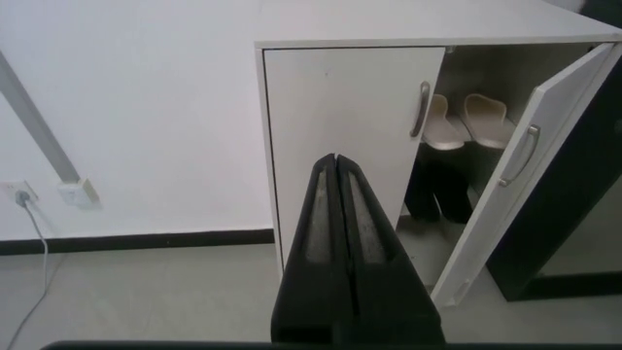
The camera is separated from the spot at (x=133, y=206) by 107.4 centimeters.
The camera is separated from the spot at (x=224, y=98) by 83.9 centimeters.
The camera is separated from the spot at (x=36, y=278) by 112.4 centimeters.
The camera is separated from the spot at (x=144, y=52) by 75.2 centimeters.
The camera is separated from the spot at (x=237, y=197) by 107.8 centimeters.
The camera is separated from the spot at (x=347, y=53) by 47.0 centimeters.
